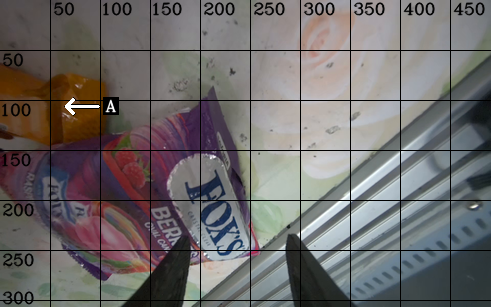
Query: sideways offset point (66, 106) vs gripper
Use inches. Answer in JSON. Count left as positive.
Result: {"left_in": 3.9}
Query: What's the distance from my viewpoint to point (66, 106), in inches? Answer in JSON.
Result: {"result_in": 3.9}
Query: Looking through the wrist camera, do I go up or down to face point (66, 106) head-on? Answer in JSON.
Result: {"result": "up"}
